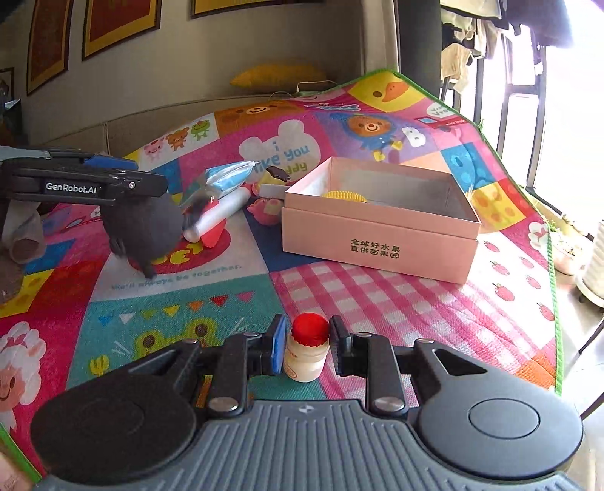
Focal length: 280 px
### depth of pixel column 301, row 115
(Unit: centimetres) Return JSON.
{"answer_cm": 52.2}

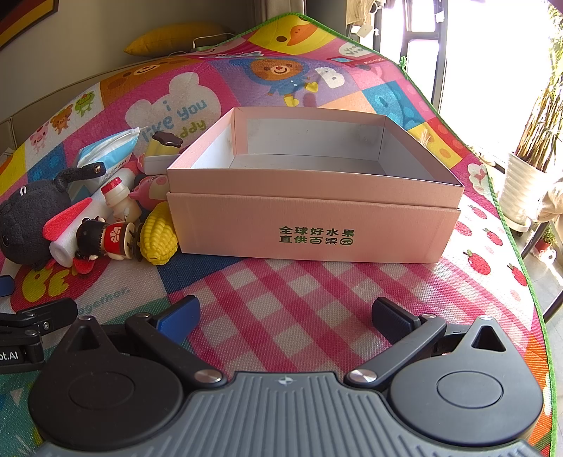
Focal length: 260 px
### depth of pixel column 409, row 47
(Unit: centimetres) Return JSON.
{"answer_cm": 210.5}

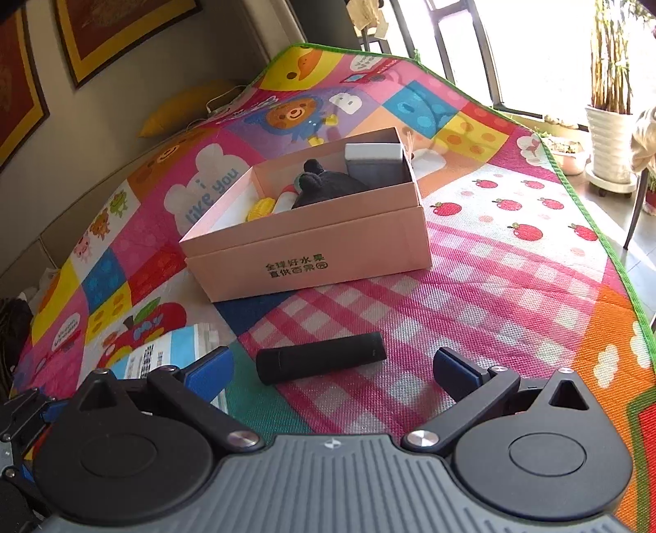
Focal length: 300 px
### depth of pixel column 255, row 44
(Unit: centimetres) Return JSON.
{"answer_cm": 60.3}

